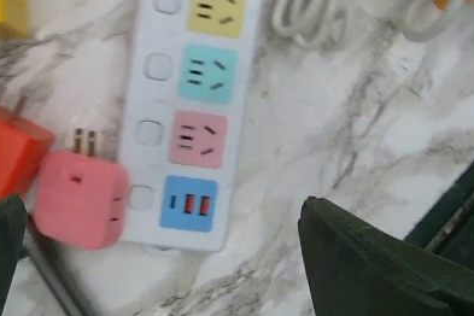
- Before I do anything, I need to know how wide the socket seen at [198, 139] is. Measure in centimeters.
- ~3.2 centimeters
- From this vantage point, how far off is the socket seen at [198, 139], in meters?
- ~0.303 meters
